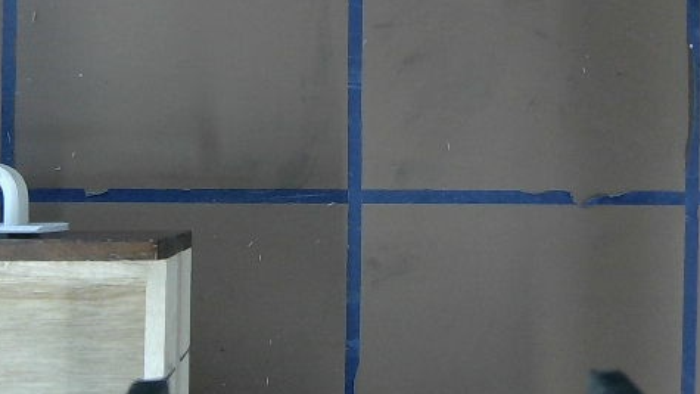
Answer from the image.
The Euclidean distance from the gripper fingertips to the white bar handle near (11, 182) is 0.233 m.
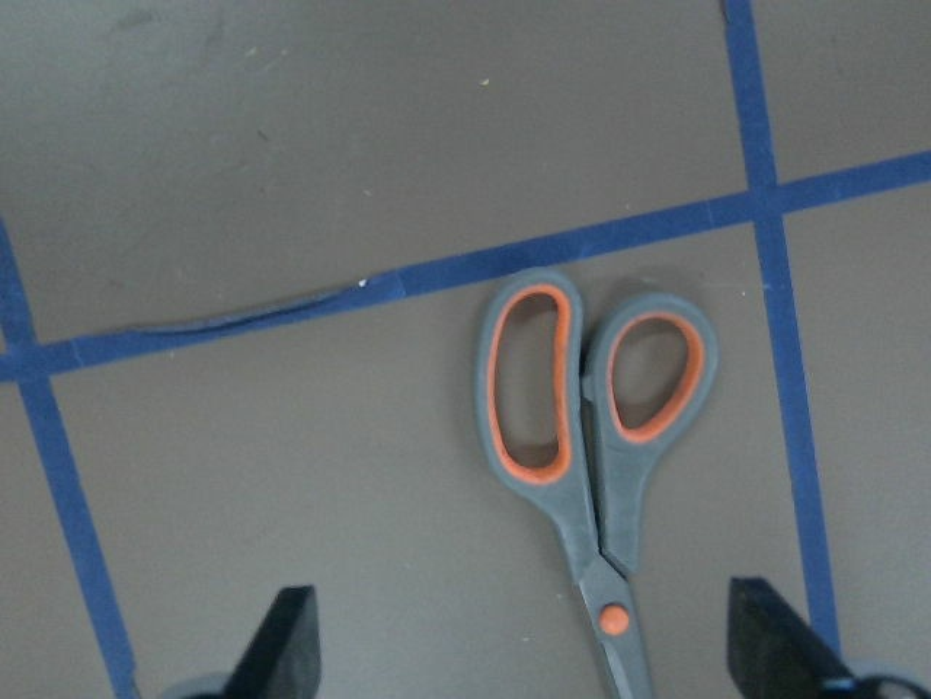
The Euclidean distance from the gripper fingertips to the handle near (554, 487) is 0.057 m.
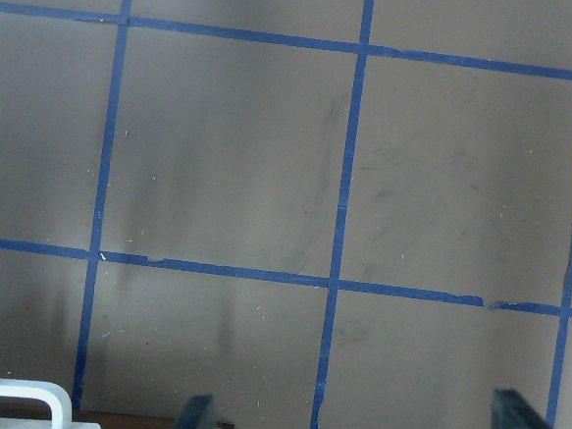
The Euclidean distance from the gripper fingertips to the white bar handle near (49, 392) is 0.273 m.
